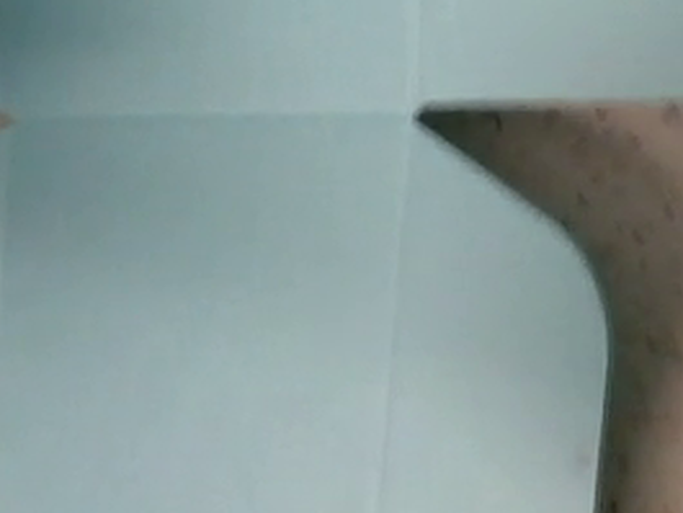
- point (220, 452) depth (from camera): 8 inches
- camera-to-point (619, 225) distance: 6 inches
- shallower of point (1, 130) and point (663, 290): point (663, 290)
